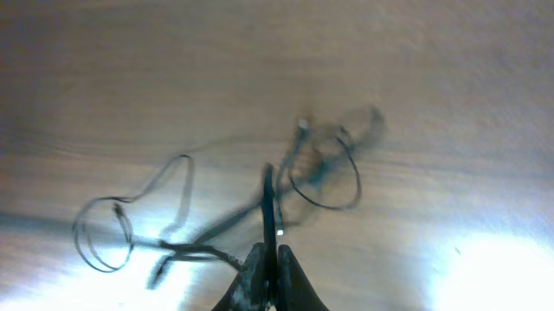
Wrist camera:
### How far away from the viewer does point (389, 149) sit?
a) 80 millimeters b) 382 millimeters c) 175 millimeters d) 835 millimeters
b

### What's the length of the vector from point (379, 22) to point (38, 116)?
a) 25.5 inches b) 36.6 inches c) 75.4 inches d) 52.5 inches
a

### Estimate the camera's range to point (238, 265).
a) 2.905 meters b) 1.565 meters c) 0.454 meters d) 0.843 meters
c

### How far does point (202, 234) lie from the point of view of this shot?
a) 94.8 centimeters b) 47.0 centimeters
b

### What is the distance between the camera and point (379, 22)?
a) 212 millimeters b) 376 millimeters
b

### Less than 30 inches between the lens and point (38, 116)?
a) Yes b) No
a

